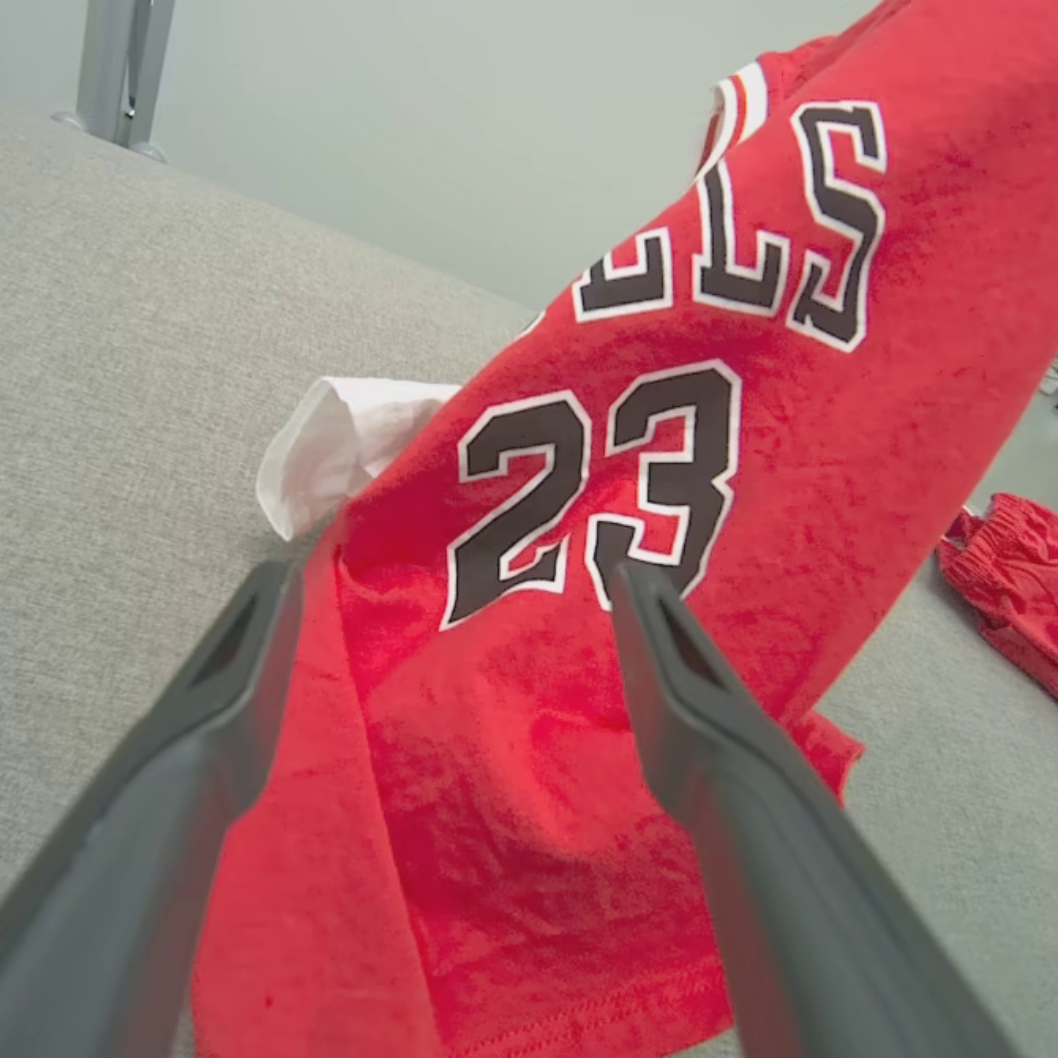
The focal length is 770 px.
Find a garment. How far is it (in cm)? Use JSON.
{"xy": [736, 423], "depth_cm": 21.1}
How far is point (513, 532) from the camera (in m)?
0.227
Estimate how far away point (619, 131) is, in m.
0.698
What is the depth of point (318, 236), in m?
0.445
